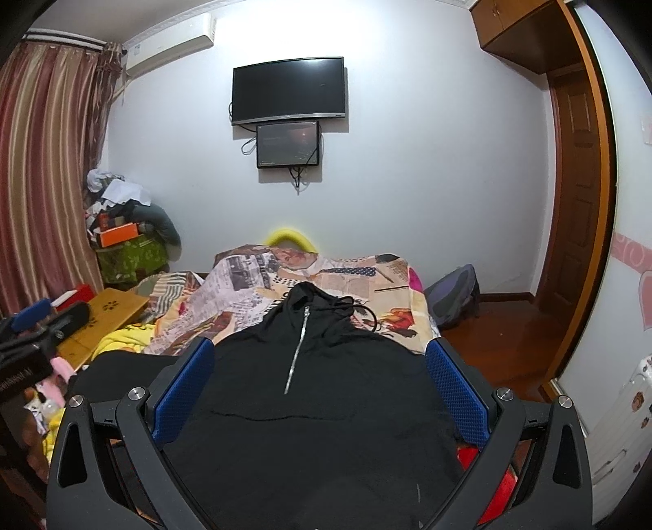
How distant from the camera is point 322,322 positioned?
529 millimetres

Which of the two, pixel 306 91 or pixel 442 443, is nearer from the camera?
pixel 442 443

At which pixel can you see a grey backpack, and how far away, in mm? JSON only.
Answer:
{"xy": [457, 294], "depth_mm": 1386}

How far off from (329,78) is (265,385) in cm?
158.1

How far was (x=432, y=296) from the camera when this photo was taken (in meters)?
1.479

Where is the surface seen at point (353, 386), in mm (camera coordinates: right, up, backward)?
(58, -189, -375)

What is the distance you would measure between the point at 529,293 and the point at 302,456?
235.2 centimetres

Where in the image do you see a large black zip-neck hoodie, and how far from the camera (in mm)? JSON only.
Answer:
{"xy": [310, 416], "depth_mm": 320}

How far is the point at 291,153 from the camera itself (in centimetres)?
138.4

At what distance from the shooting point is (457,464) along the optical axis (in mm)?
203

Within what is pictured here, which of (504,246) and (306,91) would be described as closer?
(306,91)

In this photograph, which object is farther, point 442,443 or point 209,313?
point 209,313

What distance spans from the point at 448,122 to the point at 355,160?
69.4cm

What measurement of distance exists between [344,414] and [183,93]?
206.1 centimetres

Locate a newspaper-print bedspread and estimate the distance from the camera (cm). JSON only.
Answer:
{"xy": [253, 285], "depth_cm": 80.0}

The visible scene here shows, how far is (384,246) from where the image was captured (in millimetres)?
1633

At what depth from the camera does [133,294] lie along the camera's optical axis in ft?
2.796

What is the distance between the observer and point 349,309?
0.609 m

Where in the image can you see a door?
(583, 196)

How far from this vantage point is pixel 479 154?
1320 mm

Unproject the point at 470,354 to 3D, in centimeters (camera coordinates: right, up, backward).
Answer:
(88.0, -48.6, -119.6)
